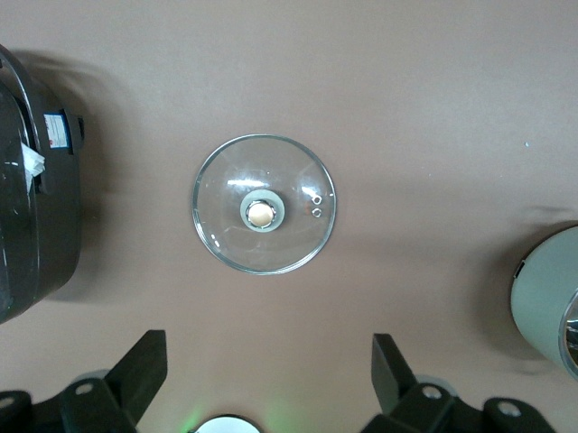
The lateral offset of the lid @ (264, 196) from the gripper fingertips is 0.033 m left.
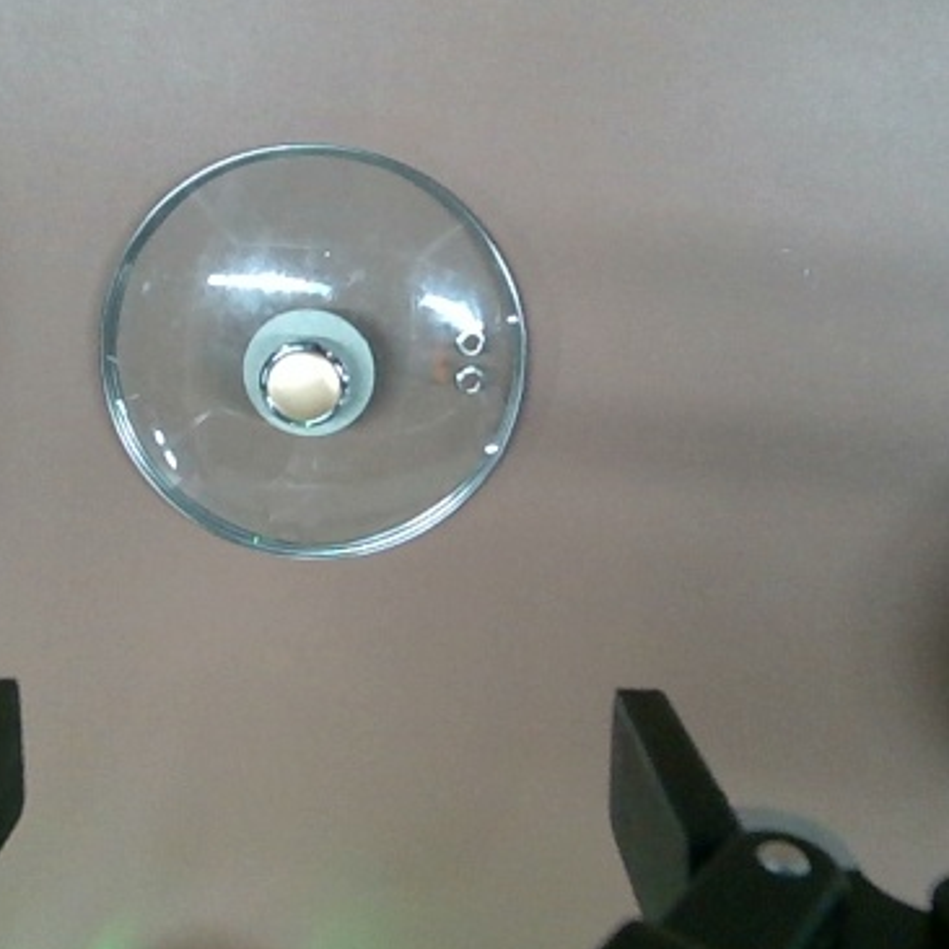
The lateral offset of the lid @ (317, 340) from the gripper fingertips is 0.024 m left.
